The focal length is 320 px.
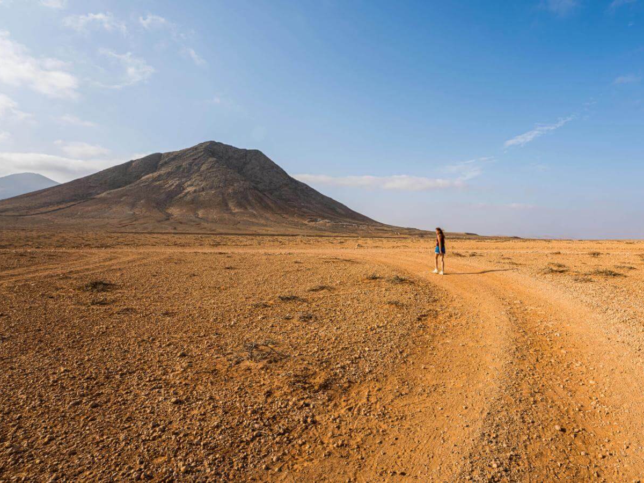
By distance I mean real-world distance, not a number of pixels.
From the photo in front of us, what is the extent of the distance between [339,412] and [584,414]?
141 inches

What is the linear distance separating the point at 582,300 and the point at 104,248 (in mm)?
32310

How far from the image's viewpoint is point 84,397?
514cm

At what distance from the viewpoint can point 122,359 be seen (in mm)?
6442

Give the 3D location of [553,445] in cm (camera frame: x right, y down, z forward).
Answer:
(296, 261, 412)

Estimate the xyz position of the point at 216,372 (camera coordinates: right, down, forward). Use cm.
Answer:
(-197, 244, 605)

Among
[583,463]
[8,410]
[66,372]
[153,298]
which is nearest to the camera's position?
[583,463]

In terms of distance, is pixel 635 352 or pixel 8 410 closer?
pixel 8 410

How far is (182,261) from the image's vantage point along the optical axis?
20.4m

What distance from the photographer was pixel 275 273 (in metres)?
16.1

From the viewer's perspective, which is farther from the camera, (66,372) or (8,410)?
(66,372)

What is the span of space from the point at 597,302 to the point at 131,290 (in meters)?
15.8

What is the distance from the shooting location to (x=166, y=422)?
4.56 meters

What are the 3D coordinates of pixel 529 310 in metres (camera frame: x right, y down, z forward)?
(6.13, 2.07, 9.54)

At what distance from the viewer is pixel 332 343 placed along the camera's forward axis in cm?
735

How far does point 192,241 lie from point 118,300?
32.9 metres

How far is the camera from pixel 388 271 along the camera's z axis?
1656 cm

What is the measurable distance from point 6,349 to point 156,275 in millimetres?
8620

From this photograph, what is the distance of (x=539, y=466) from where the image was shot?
150 inches

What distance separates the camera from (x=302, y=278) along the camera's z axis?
48.4 ft

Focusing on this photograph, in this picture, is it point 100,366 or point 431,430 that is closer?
point 431,430

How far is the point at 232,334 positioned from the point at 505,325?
22.7ft

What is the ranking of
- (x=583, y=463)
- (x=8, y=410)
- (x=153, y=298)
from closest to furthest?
(x=583, y=463) → (x=8, y=410) → (x=153, y=298)
